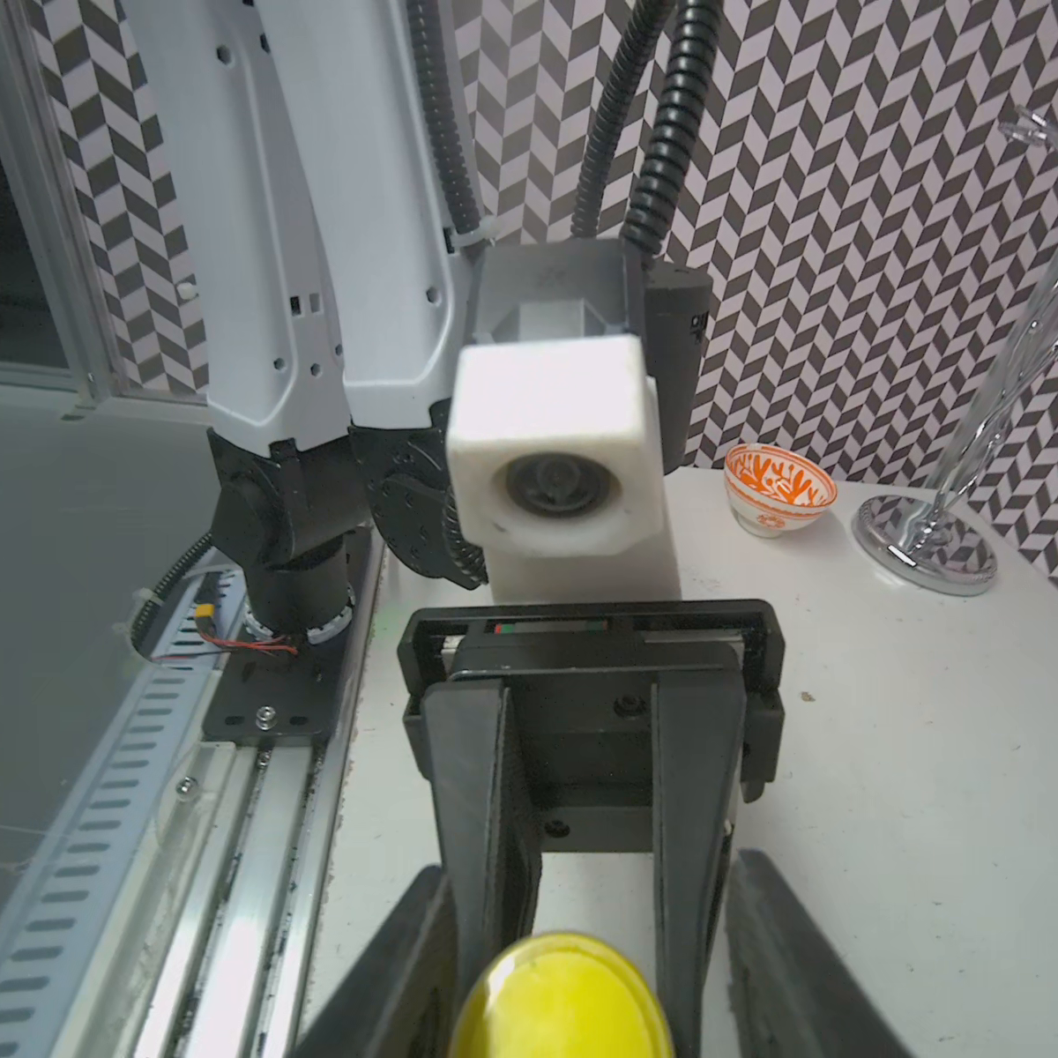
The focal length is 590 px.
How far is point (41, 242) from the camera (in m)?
0.520
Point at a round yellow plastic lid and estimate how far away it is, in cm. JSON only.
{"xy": [561, 1001], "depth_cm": 8.3}
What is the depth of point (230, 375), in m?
0.284
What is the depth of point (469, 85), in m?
0.501
